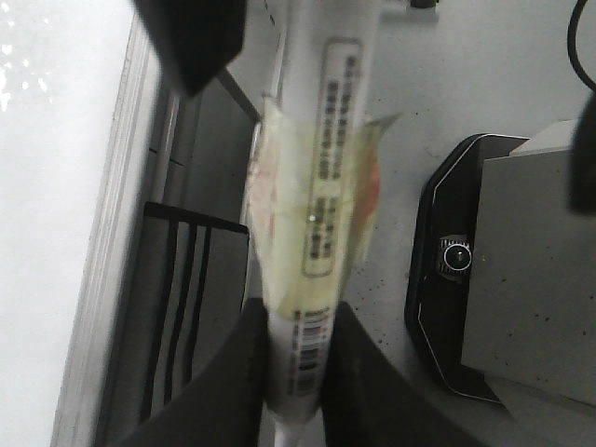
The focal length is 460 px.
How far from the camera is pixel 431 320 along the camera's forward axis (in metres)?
0.896

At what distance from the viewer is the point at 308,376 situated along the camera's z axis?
0.320 ft

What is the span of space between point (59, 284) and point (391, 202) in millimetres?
885

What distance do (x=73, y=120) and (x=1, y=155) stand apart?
0.037 meters

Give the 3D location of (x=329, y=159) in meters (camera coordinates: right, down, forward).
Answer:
(0.005, -0.008, 0.080)

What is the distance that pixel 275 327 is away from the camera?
0.308 feet

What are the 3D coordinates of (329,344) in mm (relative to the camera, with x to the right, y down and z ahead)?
(6, 29, 96)

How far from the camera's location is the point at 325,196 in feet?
0.271

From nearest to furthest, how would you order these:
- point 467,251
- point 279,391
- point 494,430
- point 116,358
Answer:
point 279,391 < point 116,358 < point 467,251 < point 494,430

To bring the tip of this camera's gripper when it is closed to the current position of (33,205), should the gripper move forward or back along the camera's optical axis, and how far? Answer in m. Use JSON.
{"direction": "forward", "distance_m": 0.111}

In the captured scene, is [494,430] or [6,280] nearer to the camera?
[6,280]

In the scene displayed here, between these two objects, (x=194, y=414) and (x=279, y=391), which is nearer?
(x=194, y=414)

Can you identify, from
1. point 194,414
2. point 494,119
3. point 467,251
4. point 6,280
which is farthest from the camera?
point 494,119

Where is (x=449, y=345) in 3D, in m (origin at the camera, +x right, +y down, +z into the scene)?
(0.284, 0.264, 0.870)

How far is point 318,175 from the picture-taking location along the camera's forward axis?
3.17 inches

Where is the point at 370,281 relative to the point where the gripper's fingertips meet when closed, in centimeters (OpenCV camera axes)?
(16.2, 14.1, 92.1)

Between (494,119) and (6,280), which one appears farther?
(494,119)

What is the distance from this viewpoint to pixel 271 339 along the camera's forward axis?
9.5 centimetres

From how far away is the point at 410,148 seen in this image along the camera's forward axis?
1064 millimetres

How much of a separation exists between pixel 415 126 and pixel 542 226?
48.8 cm

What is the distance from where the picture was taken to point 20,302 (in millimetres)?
224

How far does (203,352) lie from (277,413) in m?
0.430

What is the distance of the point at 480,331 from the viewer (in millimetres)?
760

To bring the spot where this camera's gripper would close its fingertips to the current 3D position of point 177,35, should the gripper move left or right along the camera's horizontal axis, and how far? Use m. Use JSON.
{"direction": "left", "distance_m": 0.021}

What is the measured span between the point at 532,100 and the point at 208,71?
3.649 feet

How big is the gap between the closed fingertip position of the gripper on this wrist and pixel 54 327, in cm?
17.4

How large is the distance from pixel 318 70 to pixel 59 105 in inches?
8.00
